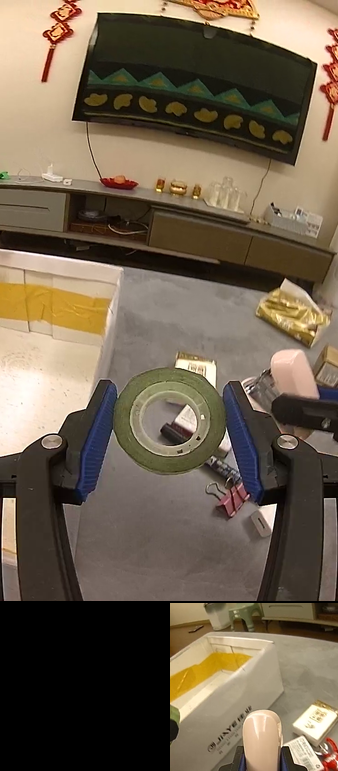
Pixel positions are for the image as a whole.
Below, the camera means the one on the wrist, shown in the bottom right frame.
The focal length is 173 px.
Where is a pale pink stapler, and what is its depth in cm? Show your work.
Pixel: (262, 753)
Endpoints: (244, 753), (280, 751)
Size in the image = sqrt((280 - 244)**2 + (753 - 751)**2) = 36 px
Actual size ~ 2.3 cm
Distance = focal length * actual size / size in the image = 173 * 2.3 / 36 = 11.1 cm
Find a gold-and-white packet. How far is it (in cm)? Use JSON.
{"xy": [316, 720], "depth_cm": 27.0}
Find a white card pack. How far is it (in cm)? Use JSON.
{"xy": [305, 753], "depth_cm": 24.6}
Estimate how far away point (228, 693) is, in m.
0.246
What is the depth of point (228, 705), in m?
0.255
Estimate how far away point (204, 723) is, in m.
0.230
